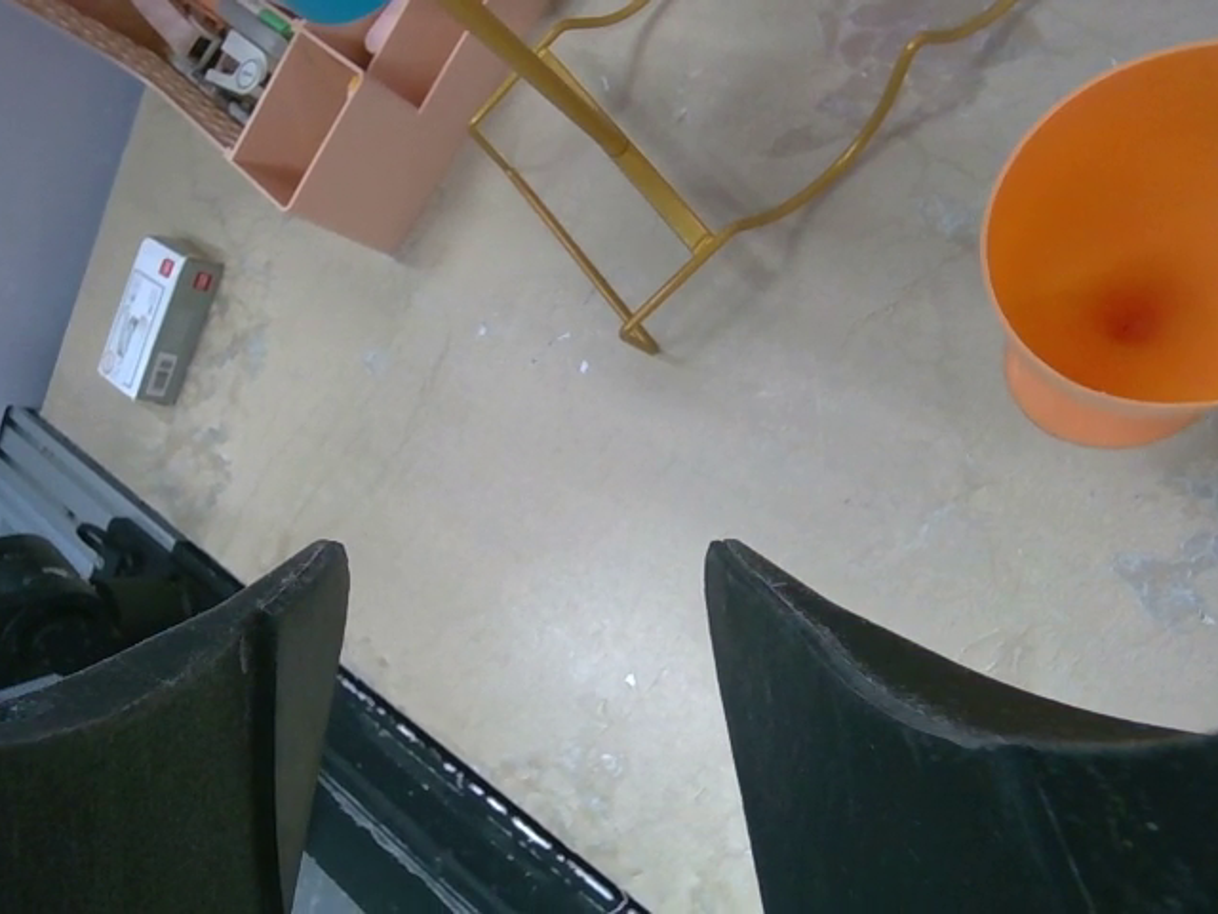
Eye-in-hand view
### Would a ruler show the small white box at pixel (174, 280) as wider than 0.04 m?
Yes

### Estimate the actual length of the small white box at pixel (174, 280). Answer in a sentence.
The span of the small white box at pixel (174, 280) along its longest direction is 0.115 m.

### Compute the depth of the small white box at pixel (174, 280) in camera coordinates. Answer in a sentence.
In this image, the depth of the small white box at pixel (174, 280) is roughly 0.576 m.

